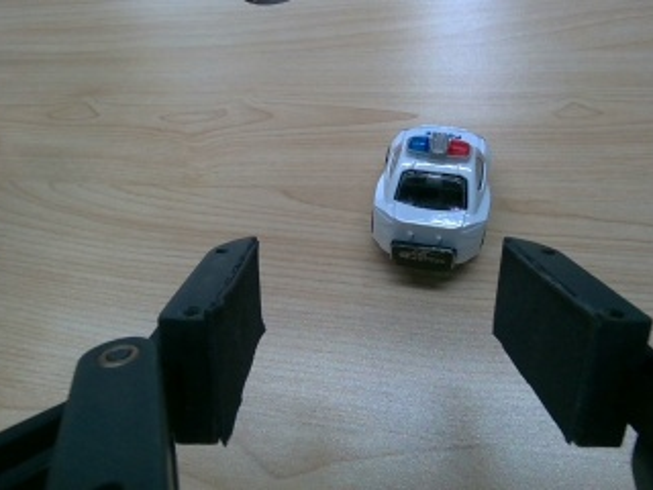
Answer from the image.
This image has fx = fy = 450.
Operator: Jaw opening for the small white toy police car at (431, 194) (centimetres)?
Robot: About 3.8 cm.
